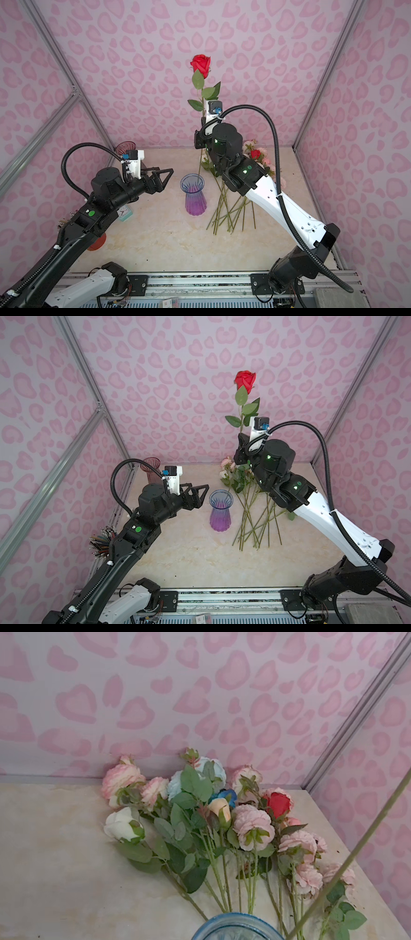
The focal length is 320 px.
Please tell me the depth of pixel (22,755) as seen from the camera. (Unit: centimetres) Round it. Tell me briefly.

The camera is separated from pixel (22,755) by 58 cm.

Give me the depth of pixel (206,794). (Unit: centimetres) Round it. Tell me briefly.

The camera is separated from pixel (206,794) by 59 cm.

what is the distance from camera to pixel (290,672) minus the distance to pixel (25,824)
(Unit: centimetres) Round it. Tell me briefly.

Compared with pixel (25,824), pixel (290,672) is farther from the lens by 14 cm.

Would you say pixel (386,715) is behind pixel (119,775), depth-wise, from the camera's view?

yes

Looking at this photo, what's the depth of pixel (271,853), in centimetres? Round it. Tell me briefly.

The camera is separated from pixel (271,853) by 61 cm.

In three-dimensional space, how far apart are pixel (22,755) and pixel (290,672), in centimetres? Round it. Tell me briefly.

Straight-line distance, pixel (22,755) to pixel (290,672): 50 cm.

